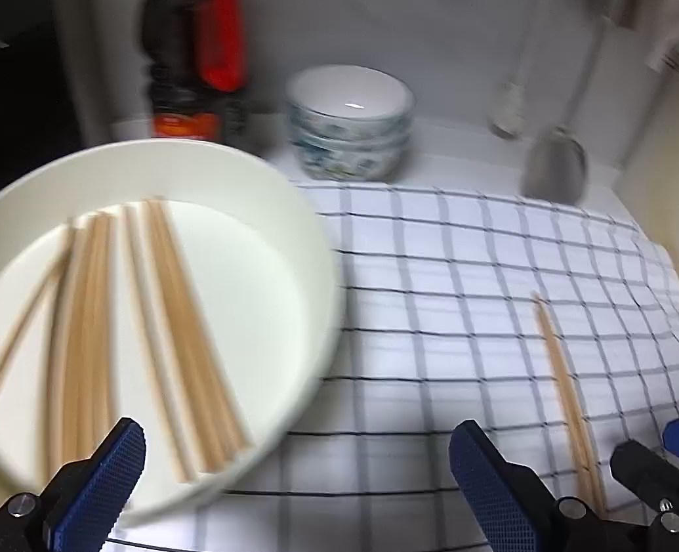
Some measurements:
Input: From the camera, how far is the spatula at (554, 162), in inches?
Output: 15.6 inches
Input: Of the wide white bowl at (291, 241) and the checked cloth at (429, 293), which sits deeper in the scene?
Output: the checked cloth
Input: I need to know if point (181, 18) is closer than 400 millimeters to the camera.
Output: yes
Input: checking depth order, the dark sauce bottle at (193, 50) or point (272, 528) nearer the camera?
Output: point (272, 528)
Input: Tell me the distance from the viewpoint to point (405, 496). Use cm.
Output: 21.3 centimeters
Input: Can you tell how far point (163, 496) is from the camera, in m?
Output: 0.171 meters
